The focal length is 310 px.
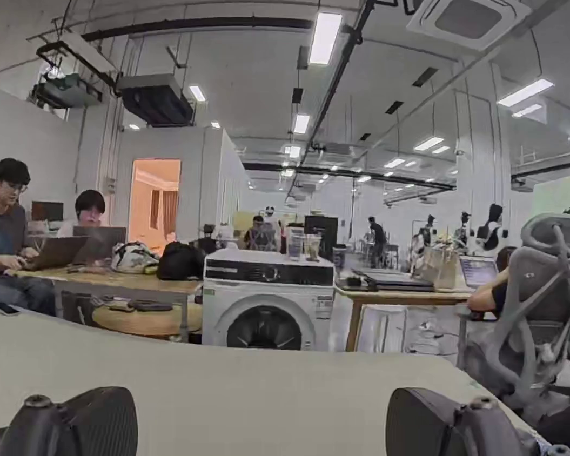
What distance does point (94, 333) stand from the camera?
3.170ft

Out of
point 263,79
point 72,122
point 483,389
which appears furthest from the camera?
point 263,79

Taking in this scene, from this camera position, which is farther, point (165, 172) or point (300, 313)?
point (165, 172)

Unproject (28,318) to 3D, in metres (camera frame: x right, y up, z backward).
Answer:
(-1.059, -0.358, -0.936)

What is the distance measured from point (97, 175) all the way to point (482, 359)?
6.424 metres

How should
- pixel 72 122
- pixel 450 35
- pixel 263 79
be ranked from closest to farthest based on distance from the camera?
pixel 450 35, pixel 72 122, pixel 263 79

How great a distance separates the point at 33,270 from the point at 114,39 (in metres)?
6.018

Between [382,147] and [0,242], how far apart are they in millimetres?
8683

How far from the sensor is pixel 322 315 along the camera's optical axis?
1.335 metres

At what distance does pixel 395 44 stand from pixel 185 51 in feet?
14.960

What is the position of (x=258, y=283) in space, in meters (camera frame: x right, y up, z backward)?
(-0.114, -0.241, -1.317)

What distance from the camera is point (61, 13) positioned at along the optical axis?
3.381m

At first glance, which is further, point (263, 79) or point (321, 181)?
point (321, 181)

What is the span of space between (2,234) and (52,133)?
15.683 ft

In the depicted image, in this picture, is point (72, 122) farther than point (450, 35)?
Yes

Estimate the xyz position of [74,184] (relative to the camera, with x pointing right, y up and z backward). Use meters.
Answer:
(-4.249, 0.969, -5.263)

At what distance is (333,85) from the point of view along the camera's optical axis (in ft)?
16.976

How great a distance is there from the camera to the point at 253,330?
1349 millimetres

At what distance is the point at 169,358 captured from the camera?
85.9cm

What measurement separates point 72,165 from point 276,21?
4819 mm

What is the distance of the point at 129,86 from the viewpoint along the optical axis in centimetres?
449.9

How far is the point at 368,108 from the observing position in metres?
8.249

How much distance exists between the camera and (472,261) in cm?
168.6
